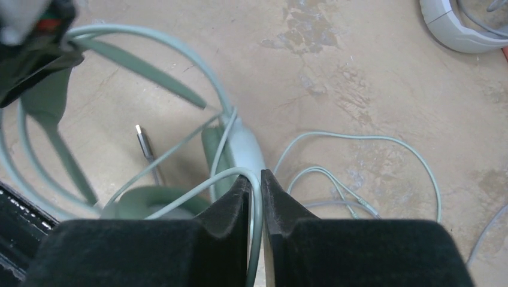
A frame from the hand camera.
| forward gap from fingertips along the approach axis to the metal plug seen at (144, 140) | 15 cm. |
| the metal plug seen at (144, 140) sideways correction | Left by 16 cm. |
